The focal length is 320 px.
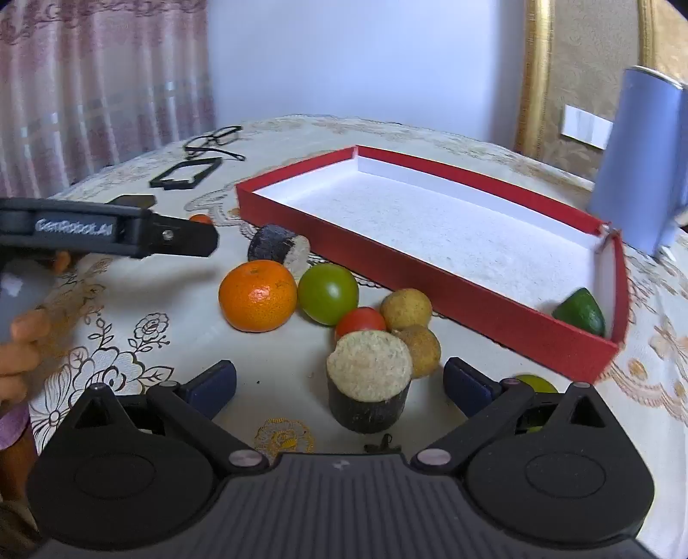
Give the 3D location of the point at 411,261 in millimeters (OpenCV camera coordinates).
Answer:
(41, -15, 179)

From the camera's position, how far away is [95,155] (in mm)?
839

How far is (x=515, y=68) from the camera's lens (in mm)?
676

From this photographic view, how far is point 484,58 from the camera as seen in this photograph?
2.307 ft

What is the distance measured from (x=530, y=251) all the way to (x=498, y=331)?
128mm

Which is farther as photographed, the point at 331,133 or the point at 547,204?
the point at 331,133

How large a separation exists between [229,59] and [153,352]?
4.451 feet

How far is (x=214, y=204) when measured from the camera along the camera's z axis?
1.038 feet

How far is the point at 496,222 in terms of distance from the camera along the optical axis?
28.5 centimetres

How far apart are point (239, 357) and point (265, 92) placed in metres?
1.232

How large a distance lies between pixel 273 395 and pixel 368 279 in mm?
104

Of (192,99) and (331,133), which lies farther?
(192,99)

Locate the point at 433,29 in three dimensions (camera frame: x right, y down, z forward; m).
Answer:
(0.285, -0.781, 0.713)

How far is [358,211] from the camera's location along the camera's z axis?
11.84 inches

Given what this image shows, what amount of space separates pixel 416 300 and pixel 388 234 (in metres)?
0.112

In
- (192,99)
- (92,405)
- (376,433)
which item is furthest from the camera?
(192,99)

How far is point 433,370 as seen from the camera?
0.146m

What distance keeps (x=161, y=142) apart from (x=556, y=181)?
1370 mm

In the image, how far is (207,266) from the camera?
0.233m

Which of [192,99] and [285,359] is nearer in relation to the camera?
[285,359]

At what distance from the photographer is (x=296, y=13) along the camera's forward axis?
2.737ft

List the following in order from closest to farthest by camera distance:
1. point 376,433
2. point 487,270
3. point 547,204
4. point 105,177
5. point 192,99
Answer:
1. point 376,433
2. point 487,270
3. point 547,204
4. point 105,177
5. point 192,99

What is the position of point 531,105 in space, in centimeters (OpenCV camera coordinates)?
(51.2, -48.5, 64.4)
